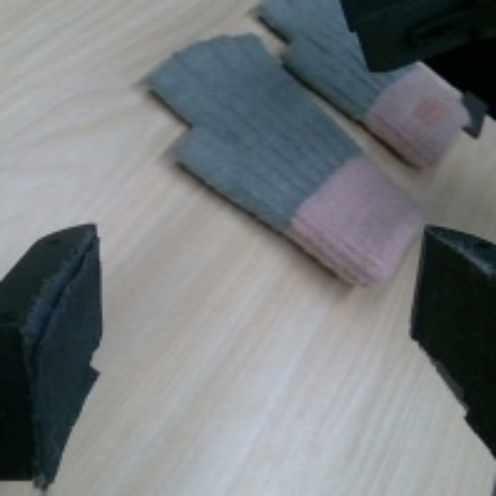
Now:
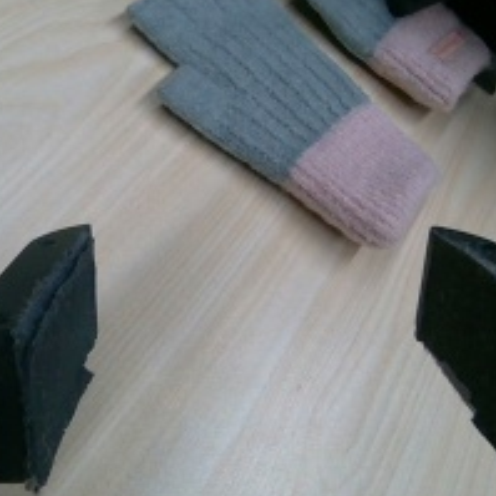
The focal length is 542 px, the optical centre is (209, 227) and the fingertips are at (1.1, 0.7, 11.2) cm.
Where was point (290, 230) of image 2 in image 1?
[291, 273]
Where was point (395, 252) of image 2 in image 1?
[385, 291]
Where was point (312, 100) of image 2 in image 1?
[311, 155]
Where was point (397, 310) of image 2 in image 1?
[388, 342]
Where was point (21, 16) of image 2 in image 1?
[55, 86]
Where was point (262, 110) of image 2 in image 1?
[266, 165]
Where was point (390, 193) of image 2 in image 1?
[379, 239]
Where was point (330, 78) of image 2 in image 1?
[326, 133]
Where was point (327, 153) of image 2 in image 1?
[323, 203]
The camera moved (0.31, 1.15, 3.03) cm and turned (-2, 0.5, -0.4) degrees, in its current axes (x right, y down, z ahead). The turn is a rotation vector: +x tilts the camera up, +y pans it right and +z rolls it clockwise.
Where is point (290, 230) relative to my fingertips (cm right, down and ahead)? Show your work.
Match in image 1: (291, 273)
Lens distortion: small
Without the rotation = (291, 273) rotated by (2, -0.5, 0.4) degrees = (286, 254)
Parallax in y = 254 - 230 = 24 px
Pixels from centre = 254 - 227 = 27 px
Depth = (focal length * move down - pixels from centre * move ahead) / parallax = (542 * 1.15 - 27 * 3.03) / 24 = (623.3 - 81.81) / 24 = 541.49 / 24 = 22.6 cm
Right of the camera = (x - centre x) * depth / focal length = (290 - 209) * 22.6 / 542 = 3.4 cm
Down from the camera = (y - centre y) * depth / focal length = (230 - 227) * 22.6 / 542 = 0.1 cm
Offset = (right, down, depth) - fingertips = (3.4, 0.1, 22.6) - (1.1, 0.7, 11.2) = (2.3, -0.6, 11.4) cm
Between the fingers? no
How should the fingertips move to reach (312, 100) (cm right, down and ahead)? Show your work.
Match in image 1: (311, 155)
Lens distortion: small
Without the rotation = (311, 155) rotated by (2, -0.5, 0.4) degrees = (307, 136)
Parallax in y = 136 - 100 = 36 px
Pixels from centre = 136 - 227 = -91 px
Depth = (focal length * move down - pixels from centre * move ahead) / parallax = (542 * 1.15 - (-91) * 3.03) / 36 = (623.3 - (-275.73)) / 36 = 899.03 / 36 = 25.0 cm
Right of the camera = (x - centre x) * depth / focal length = (312 - 209) * 25.0 / 542 = 4.8 cm
Down from the camera = (y - centre y) * depth / focal length = (100 - 227) * 25.0 / 542 = -5.9 cm
Offset = (right, down, depth) - fingertips = (4.8, -5.9, 25.0) - (1.1, 0.7, 11.2) = (3.7, -6.6, 13.8) cm
Between the fingers? no
